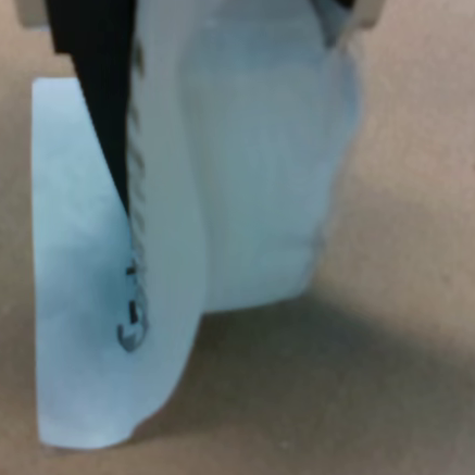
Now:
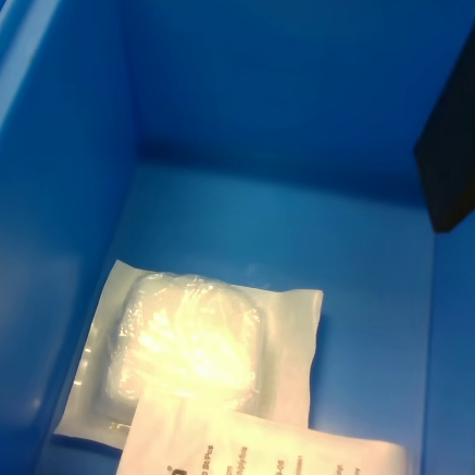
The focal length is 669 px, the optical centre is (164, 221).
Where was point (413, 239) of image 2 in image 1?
out of view
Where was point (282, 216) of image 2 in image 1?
out of view
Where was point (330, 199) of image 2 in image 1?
out of view
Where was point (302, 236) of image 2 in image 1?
out of view
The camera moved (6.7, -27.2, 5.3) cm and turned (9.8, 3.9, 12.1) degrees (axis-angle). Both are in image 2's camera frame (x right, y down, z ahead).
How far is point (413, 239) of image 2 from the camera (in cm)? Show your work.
In image 1: out of view, so can't triangulate
Estimated depth: about 29.1 cm
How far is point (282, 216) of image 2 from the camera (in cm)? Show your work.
In image 1: out of view, so can't triangulate
Estimated depth: about 30.1 cm
